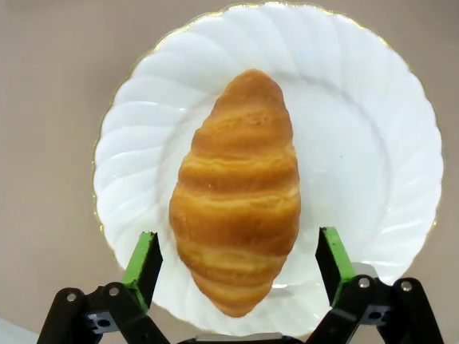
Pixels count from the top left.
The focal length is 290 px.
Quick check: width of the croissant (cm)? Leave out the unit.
6.4
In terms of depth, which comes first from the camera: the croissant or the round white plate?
croissant
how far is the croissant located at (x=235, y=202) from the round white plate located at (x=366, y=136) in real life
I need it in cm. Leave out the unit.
8.5
